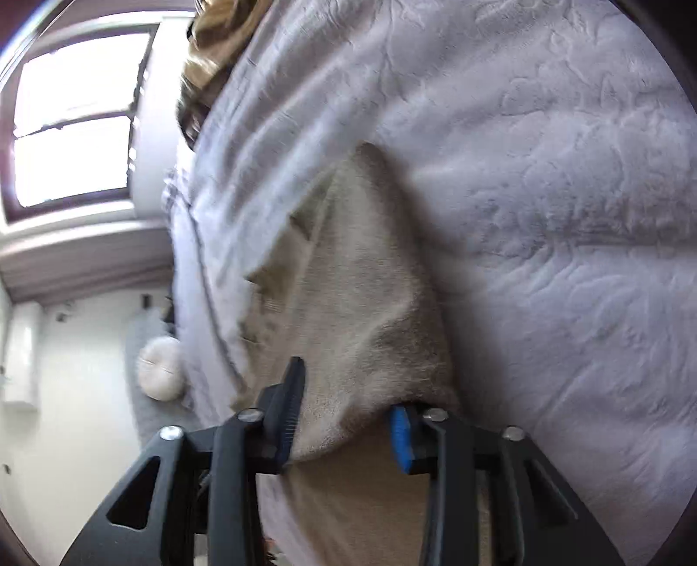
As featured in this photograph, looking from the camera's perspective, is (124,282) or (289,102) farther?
(124,282)

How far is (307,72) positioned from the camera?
154 millimetres

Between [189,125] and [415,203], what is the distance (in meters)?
0.624

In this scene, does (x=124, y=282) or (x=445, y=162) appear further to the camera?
(x=124, y=282)

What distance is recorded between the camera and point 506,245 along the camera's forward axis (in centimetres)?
8.5

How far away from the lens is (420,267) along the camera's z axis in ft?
0.356

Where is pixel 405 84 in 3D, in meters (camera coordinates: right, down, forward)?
(0.033, -0.111, 0.104)

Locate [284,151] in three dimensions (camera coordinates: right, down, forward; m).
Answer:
(-0.049, -0.126, 0.204)

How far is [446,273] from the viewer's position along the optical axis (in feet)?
0.348

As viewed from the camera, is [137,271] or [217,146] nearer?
[217,146]

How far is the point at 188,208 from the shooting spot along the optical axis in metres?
0.699

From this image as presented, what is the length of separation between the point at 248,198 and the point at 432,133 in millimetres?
227

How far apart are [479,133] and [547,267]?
0.059 metres

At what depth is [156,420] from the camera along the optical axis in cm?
112.8

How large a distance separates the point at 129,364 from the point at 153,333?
270 mm

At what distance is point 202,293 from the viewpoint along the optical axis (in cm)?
55.0

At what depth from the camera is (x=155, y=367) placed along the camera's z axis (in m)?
1.190

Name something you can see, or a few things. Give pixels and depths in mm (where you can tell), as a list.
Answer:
- sweater (361, 314): 127 mm
- round white cushion (160, 368): 1186 mm
- window (73, 113)
